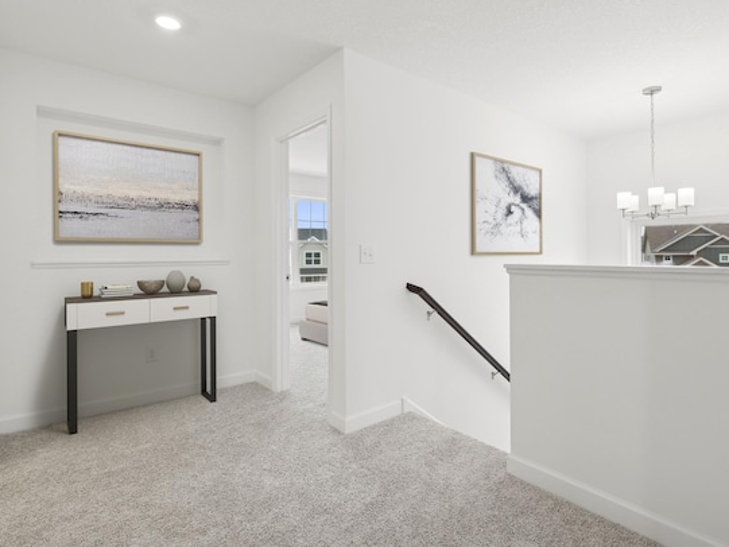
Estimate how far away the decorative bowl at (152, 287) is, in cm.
307.6
